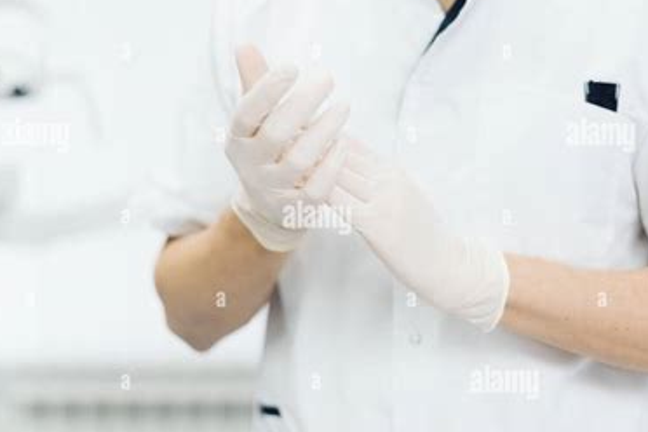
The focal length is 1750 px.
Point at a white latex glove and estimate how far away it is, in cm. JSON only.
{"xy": [283, 147], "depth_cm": 172.6}
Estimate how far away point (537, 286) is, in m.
1.78
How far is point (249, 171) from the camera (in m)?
1.75
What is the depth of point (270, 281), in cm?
189.3
